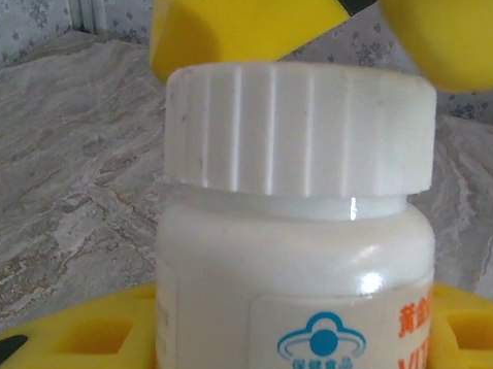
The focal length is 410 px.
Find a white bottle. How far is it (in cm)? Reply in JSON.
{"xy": [294, 247], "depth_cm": 4.6}
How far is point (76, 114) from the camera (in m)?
0.464
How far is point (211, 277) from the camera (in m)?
0.048
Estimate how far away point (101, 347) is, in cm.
6.8
